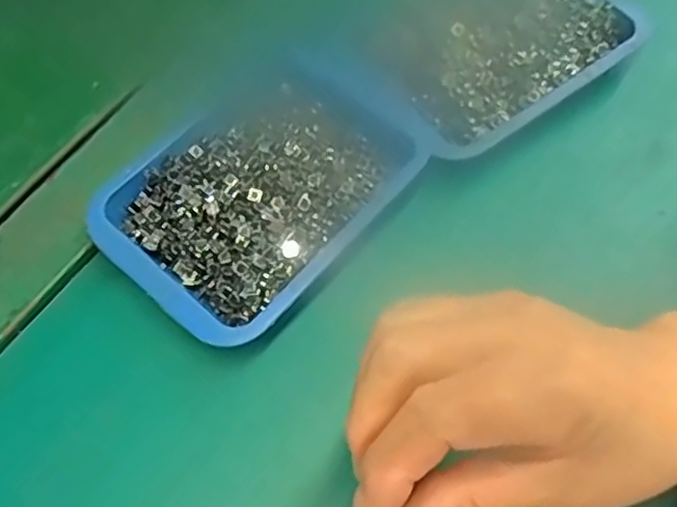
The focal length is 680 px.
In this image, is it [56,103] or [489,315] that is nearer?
[489,315]

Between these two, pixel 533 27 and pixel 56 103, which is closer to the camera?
pixel 533 27

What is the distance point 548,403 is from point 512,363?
0.59 inches

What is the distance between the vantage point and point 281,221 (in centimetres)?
34.8

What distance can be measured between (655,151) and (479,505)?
25.8 centimetres

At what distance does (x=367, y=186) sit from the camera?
358 millimetres

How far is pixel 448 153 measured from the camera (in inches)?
14.07

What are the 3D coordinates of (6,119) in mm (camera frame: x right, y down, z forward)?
(-196, -79, 402)

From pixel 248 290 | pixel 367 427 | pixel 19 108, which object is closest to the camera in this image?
pixel 367 427

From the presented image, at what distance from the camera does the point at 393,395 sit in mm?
198

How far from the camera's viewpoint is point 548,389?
7.29 inches

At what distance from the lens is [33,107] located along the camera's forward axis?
1.340ft

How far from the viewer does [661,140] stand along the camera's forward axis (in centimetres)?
38.0

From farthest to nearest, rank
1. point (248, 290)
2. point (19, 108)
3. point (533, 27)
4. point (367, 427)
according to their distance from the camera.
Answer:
point (19, 108)
point (533, 27)
point (248, 290)
point (367, 427)

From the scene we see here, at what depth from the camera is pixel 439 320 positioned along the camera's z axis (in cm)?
21.0

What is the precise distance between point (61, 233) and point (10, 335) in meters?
0.06

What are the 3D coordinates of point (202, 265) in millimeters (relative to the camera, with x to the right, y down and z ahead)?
(-68, 6, 341)

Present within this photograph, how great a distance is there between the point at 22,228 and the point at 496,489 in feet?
0.91

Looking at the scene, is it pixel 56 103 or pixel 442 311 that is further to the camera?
pixel 56 103

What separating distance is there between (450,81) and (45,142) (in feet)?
0.76

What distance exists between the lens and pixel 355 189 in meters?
0.36

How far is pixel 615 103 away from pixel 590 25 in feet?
0.15

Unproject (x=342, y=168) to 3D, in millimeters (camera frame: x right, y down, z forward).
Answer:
(2, -45, 361)
